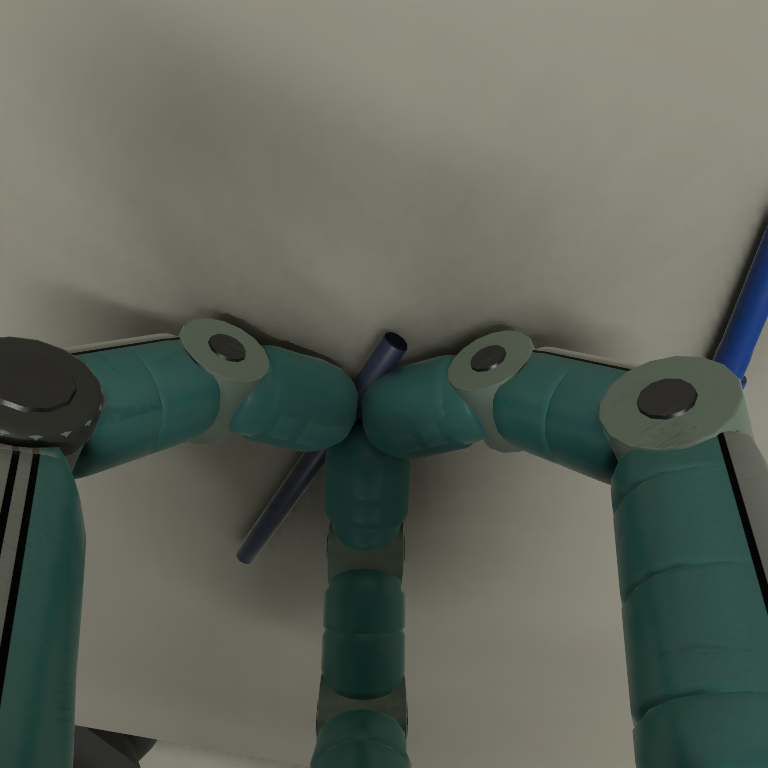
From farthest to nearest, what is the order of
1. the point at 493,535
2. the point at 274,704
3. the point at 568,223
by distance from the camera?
the point at 274,704 > the point at 493,535 > the point at 568,223

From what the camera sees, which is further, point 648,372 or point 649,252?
point 649,252

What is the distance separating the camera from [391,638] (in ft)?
0.40

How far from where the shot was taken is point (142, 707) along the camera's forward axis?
0.20m

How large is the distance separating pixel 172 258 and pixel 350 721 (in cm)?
9.3

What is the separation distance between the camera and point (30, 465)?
6.5 centimetres

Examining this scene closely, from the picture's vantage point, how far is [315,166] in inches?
3.97

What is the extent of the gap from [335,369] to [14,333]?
0.210 ft

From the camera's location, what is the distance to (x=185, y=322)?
117 millimetres

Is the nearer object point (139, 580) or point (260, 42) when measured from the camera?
point (260, 42)

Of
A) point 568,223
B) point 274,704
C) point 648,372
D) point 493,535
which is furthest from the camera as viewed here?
point 274,704

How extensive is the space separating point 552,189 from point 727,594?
0.235 feet

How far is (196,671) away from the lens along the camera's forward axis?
190 millimetres

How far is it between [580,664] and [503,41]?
18.0 cm

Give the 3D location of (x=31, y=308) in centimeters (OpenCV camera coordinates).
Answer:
(-6.8, -1.5, 11.5)

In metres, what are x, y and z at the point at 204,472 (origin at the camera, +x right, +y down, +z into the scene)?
(-0.042, 0.021, 0.140)

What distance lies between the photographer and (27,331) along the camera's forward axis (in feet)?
0.39

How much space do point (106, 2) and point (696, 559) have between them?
10.6 centimetres

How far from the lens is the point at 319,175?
4.00 inches

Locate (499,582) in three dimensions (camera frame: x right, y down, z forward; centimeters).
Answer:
(3.2, 5.5, 16.6)

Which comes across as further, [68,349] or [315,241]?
[315,241]

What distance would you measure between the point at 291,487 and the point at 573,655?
0.377ft

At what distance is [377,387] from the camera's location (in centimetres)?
11.6
